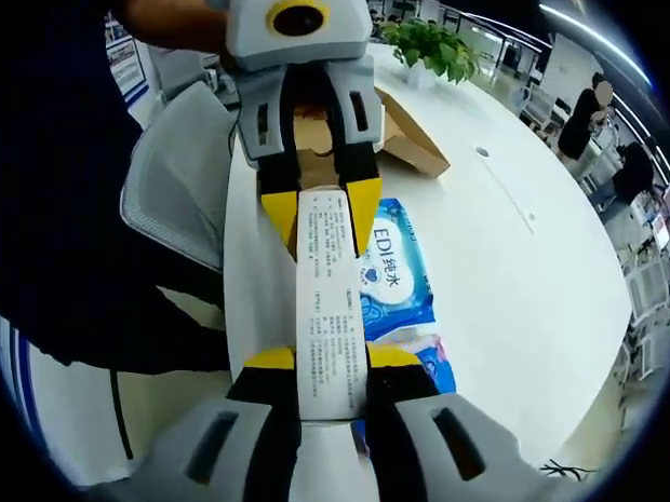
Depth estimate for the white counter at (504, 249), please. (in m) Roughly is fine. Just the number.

0.31

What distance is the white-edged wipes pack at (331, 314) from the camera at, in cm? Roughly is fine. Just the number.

9

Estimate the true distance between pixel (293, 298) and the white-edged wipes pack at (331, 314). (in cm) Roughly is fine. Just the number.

19

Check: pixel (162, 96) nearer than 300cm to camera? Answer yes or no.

yes

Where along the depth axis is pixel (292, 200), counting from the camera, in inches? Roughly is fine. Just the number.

5

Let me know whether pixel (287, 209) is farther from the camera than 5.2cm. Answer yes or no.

yes

